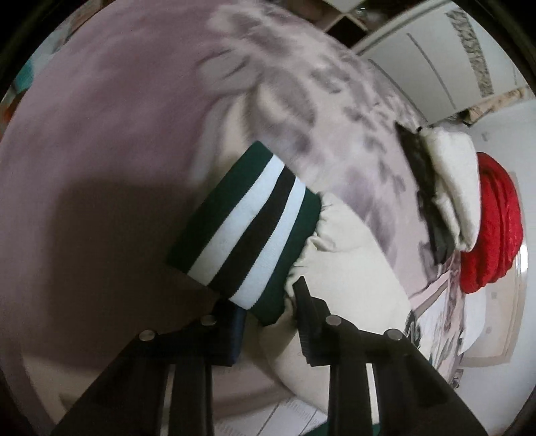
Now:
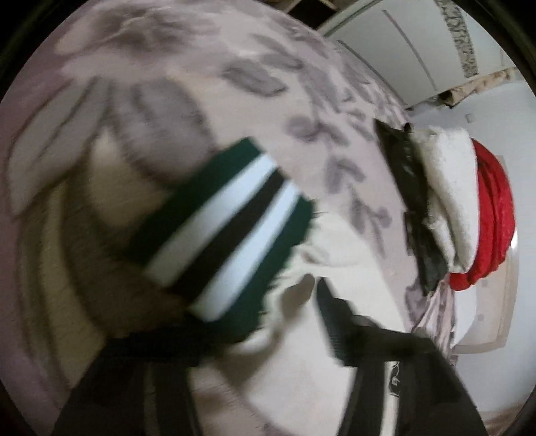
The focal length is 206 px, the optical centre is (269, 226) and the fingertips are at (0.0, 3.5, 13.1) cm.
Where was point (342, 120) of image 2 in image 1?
[373, 115]
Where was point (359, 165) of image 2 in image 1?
[383, 144]
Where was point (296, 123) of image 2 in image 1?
[347, 111]
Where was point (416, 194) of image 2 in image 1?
[424, 174]
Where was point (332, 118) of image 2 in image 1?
[366, 112]
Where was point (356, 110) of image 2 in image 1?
[382, 112]
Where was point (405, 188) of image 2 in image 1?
[417, 171]
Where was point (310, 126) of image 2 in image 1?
[354, 114]
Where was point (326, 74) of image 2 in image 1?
[362, 85]
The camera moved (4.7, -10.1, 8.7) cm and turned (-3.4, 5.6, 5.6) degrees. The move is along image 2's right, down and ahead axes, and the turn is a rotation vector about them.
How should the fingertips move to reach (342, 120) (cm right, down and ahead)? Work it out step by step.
Match in image 1: (373, 115)
Lens distortion: too large to triangulate
Estimated depth: about 19.1 cm
Right of the camera: about 8.0 cm
Down from the camera: about -11.4 cm
From the fingertips = (right, down, depth) - fingertips = (8.0, -11.4, 19.1) - (0.0, 3.5, 13.1) = (8.0, -14.9, 6.0) cm
Between the fingers? no
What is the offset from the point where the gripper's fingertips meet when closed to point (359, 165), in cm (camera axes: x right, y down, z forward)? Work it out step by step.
Match in image 1: (383, 144)
Lens distortion: too large to triangulate
Estimated depth: about 19.1 cm
Right of the camera: about 9.3 cm
Down from the camera: about -6.2 cm
From the fingertips = (right, down, depth) - fingertips = (9.3, -6.2, 19.1) - (0.0, 3.5, 13.1) = (9.3, -9.7, 6.0) cm
Between the fingers? no
